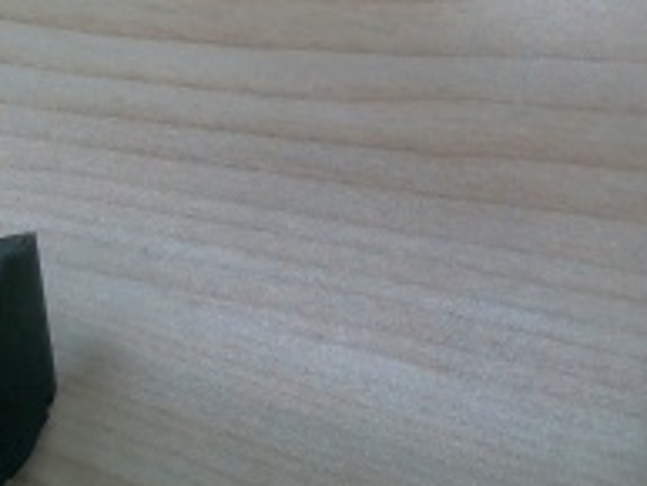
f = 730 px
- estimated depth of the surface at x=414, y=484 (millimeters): 94
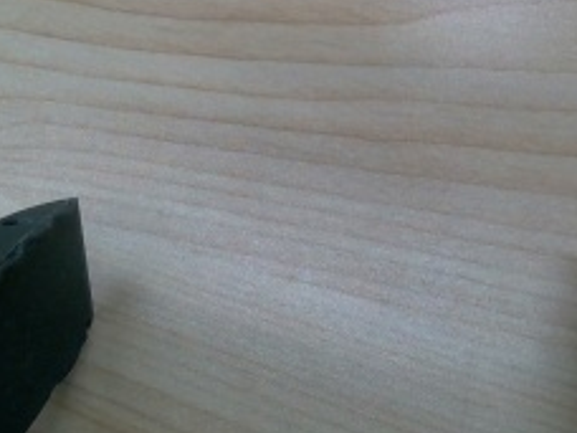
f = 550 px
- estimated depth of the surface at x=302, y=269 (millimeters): 103
